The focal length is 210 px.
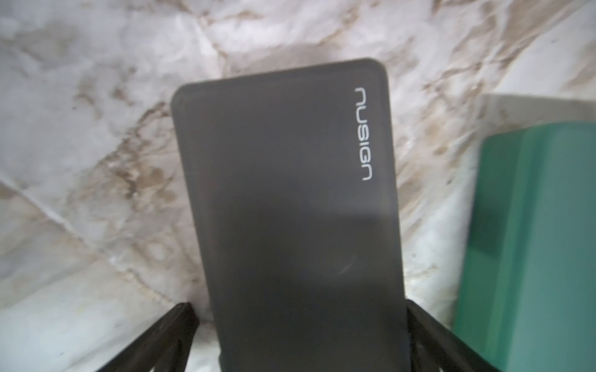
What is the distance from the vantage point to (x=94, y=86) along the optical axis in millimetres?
82

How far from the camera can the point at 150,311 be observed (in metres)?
0.094

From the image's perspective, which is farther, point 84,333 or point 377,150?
point 84,333

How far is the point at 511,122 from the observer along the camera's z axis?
94 millimetres

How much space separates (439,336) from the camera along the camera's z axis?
7.0 centimetres

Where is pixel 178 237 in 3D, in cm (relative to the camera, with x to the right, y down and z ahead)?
(-5.0, 1.8, 9.1)

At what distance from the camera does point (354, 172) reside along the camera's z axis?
2.77 inches

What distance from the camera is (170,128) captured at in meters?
0.086

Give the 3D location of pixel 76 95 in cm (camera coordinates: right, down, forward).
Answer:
(-8.6, -3.6, 8.2)

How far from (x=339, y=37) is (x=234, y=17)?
42mm

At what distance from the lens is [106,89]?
0.083 m

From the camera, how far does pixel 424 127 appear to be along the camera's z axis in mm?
92

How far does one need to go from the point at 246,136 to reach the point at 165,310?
8.3 cm

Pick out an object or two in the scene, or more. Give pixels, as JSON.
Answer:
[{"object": "black case", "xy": [283, 193]}]

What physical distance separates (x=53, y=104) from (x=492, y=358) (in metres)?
0.195

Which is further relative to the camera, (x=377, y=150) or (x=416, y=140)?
(x=416, y=140)

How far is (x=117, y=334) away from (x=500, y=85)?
200 mm
